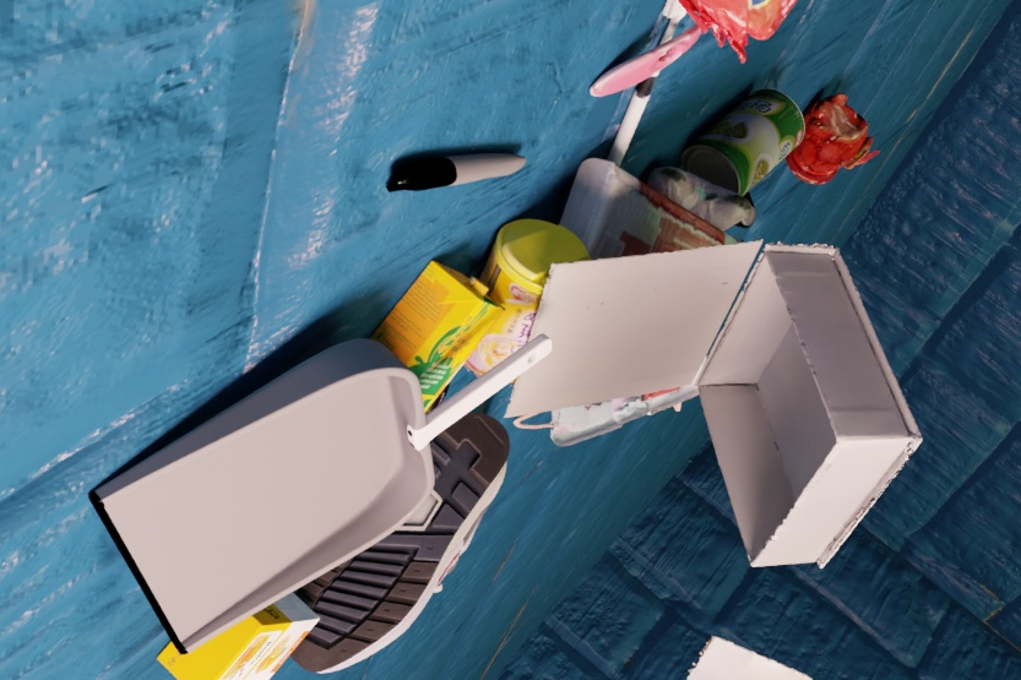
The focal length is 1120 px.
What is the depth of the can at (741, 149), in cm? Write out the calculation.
Edge pixels: (704, 180), (791, 99)
Real size across the line of sight ~ 11.0 cm
Apparent size = sqrt((791 - 704)**2 + (180 - 99)**2) = 119 px
Depth = focal length * real size / apparent size = 1120 * 11.0 / 119 = 103.5 cm
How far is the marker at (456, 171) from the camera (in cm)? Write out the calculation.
Edge pixels: (389, 177), (526, 159)
Real size across the line of sight ~ 7.6 cm
Apparent size = sqrt((526 - 389)**2 + (177 - 159)**2) = 138 px
Depth = focal length * real size / apparent size = 1120 * 7.6 / 138 = 61.7 cm
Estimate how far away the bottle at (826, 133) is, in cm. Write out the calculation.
Edge pixels: (786, 162), (867, 122)
Real size across the line of sight ~ 11.1 cm
Apparent size = sqrt((867 - 786)**2 + (162 - 122)**2) = 90 px
Depth = focal length * real size / apparent size = 1120 * 11.1 / 90 = 138.1 cm
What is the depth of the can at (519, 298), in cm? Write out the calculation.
Edge pixels: (568, 230), (466, 367)
Real size across the line of sight ~ 11.7 cm
Apparent size = sqrt((568 - 466)**2 + (367 - 230)**2) = 171 px
Depth = focal length * real size / apparent size = 1120 * 11.7 / 171 = 76.6 cm
